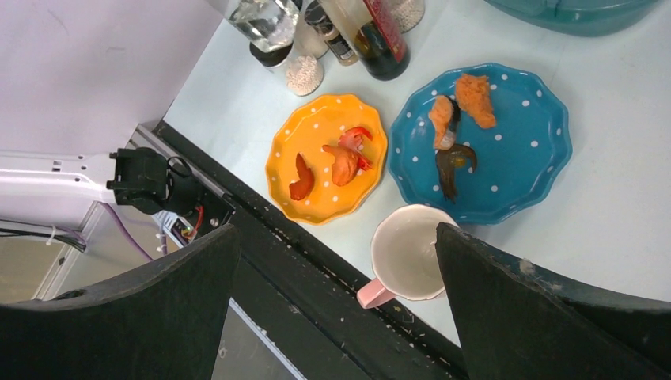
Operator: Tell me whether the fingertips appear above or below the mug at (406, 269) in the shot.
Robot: The fingertips appear above the mug at (406, 269) in the shot.
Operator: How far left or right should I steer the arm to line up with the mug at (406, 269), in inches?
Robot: 2.7 in to the right or so.
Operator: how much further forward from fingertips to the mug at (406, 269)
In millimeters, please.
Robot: Looks like 76 mm.
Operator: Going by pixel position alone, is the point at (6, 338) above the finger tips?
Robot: No.
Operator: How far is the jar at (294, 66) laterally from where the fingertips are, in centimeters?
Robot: 6.8 cm to the left.
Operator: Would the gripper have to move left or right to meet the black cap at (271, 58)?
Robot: Looks like left.
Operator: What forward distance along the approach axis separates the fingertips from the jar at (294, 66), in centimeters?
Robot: Something like 40.0 cm.
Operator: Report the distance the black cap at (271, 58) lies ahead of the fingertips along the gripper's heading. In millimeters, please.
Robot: 372 mm.
